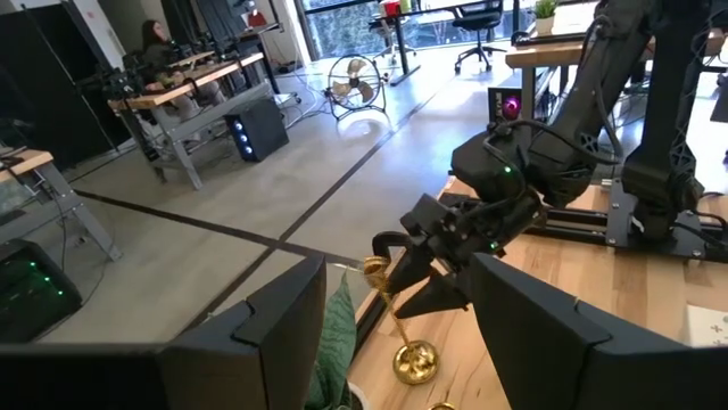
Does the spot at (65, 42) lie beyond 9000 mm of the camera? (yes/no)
No.
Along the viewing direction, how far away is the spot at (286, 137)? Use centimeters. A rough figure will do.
Approximately 398 cm.
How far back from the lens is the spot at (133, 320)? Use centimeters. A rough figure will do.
213 cm or so.
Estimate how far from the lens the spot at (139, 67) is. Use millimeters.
I'd say 3228 mm.
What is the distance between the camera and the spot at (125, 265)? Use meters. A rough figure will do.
Looks like 2.65 m.
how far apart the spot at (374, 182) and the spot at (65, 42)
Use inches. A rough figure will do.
~171 in
